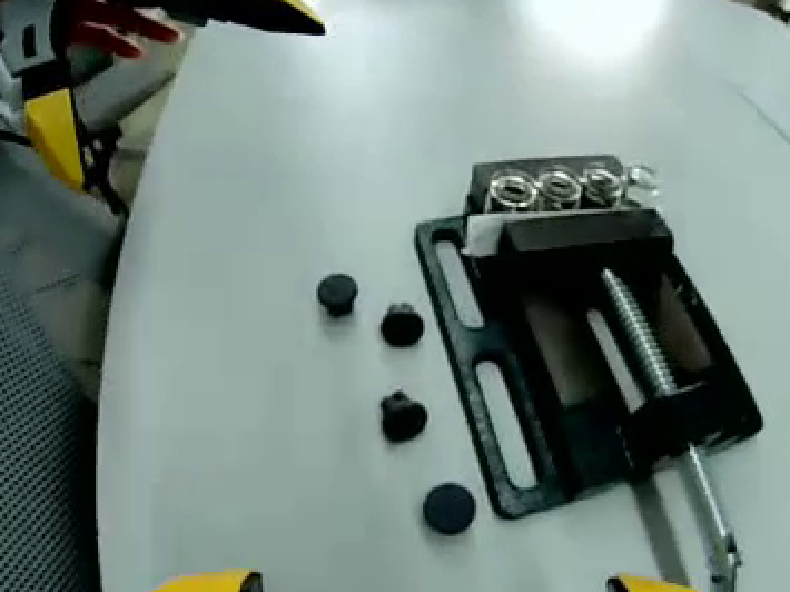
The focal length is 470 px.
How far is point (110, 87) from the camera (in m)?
1.097
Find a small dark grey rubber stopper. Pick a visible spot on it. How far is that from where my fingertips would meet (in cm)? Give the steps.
Where the fingertips would meet: at (434, 569), depth: about 12.5 cm
Small dark grey rubber stopper: at (448, 510), depth: about 16.1 cm
Ahead = object depth - fingertip depth = 16.1 - 12.5 = 3.6 cm
Right of the fingertips: about 0.6 cm
Down from the fingertips: about -0.6 cm
Distance = sqrt(ahead^2 + right^2 + down^2) = sqrt(3.6^2 + 0.6^2 + (-0.6)^2) = 3.7 cm
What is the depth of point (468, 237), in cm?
19.1
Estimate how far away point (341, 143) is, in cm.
28.7
